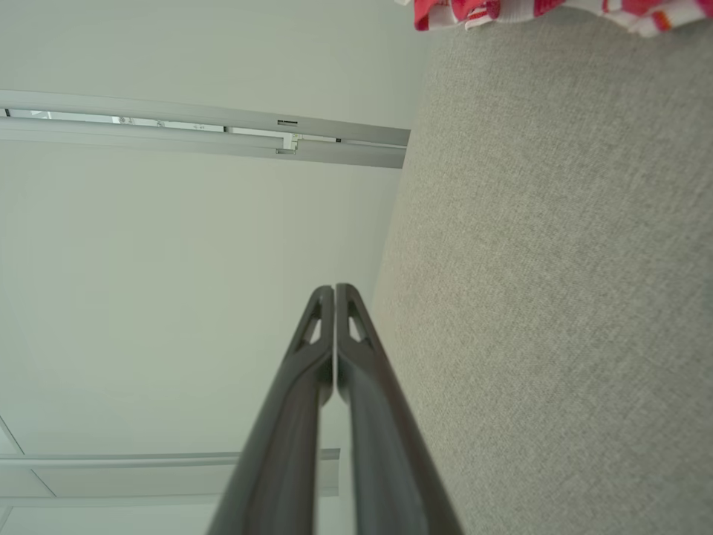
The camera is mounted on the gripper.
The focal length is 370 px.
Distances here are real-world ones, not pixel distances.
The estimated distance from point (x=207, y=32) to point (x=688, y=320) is 672 mm.
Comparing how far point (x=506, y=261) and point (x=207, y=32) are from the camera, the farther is point (x=207, y=32).
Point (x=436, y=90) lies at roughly 323 mm from the camera.
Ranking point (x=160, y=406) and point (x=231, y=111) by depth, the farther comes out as point (x=160, y=406).
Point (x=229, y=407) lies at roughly 986 mm from the camera.
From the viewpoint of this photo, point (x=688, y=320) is 125 mm away.
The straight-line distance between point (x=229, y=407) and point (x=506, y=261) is 971 mm.
